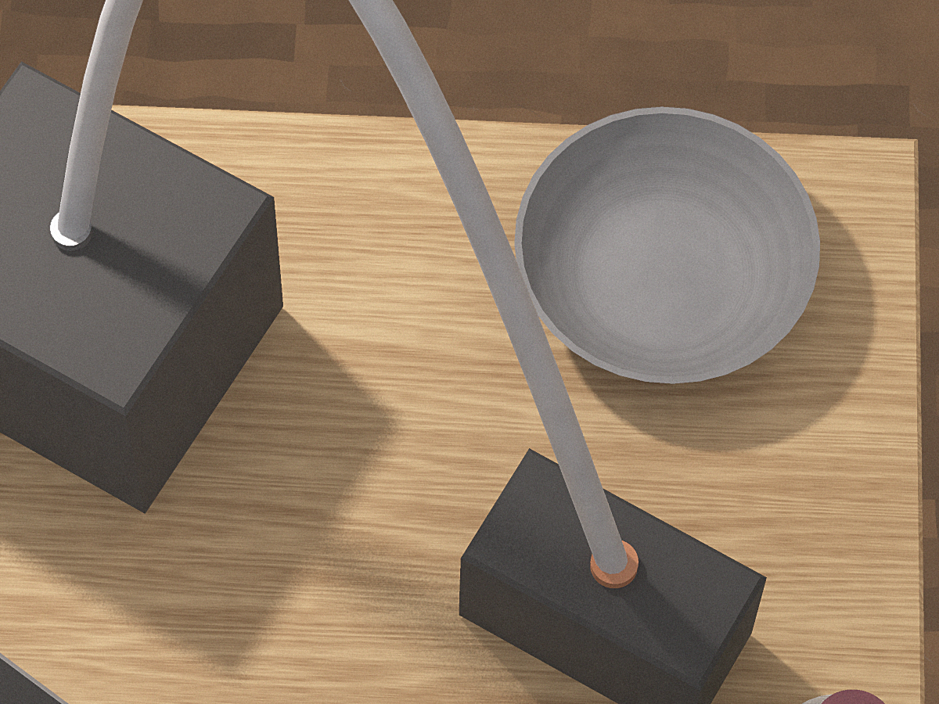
Question: Of pixel <380, 36> and the bowl near <667, 245>, which sits deeper in the scene?
Answer: The bowl near <667, 245>.

Question: Of pixel <2, 376> and pixel <738, 116>, which sits deeper in the scene?
Answer: Pixel <738, 116>.

Question: please estimate depth for pixel <617, 202>
Answer: 1.48m.

Question: Pixel <141, 628> is how far from the camera?
Answer: 1.40m.

Question: Guess how far pixel <155, 160> is from the lens.
Answer: 1.37m.

